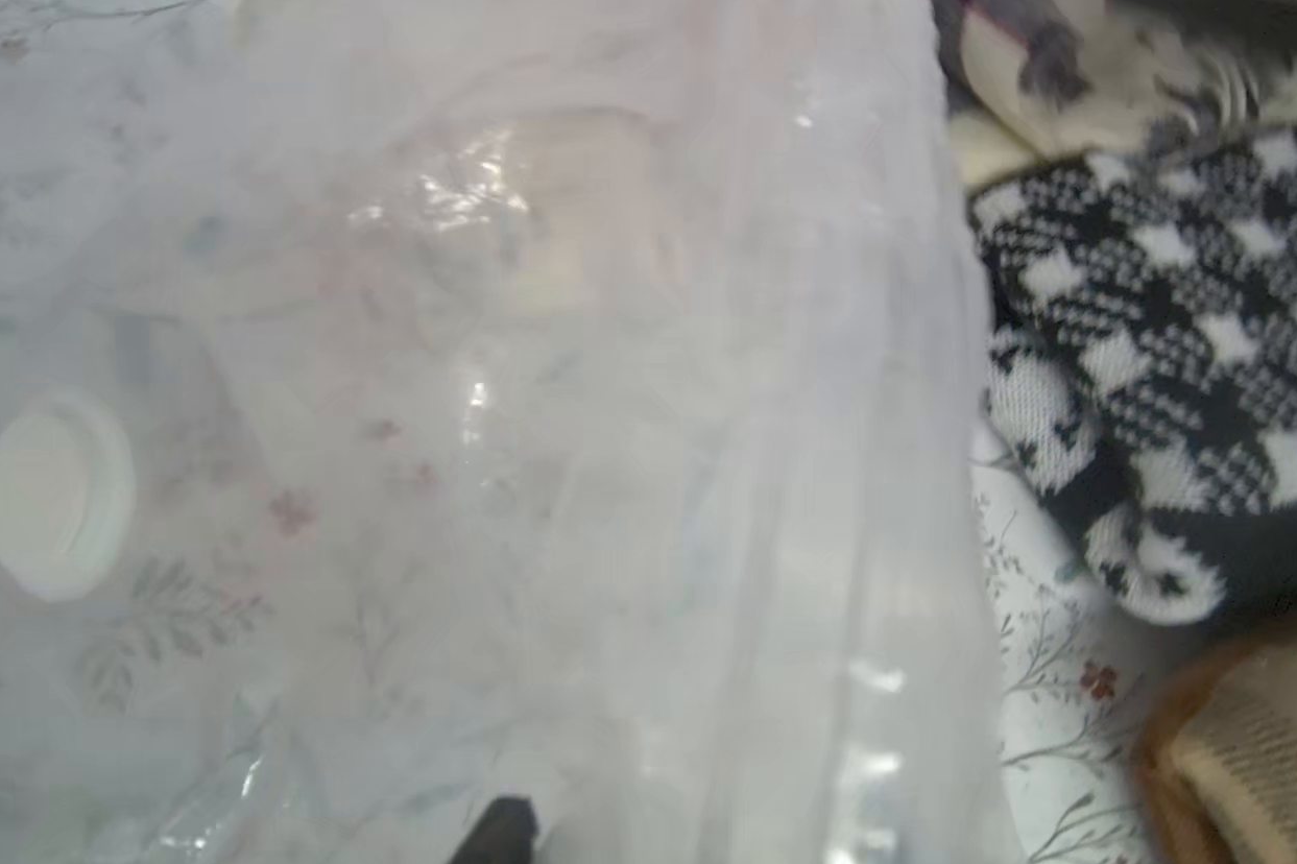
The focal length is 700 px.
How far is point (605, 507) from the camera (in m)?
0.25
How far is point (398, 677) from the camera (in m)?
0.23
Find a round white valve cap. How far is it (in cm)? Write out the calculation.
Pixel: (57, 490)
Opposite edges: (57, 390), (57, 601)
Apparent span = 601 - 390 = 211 px
Real span ~ 7.3 cm
Distance = focal length * real span / apparent span = 700 * 7.3 / 211 = 24.2 cm
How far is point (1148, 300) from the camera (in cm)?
25.1
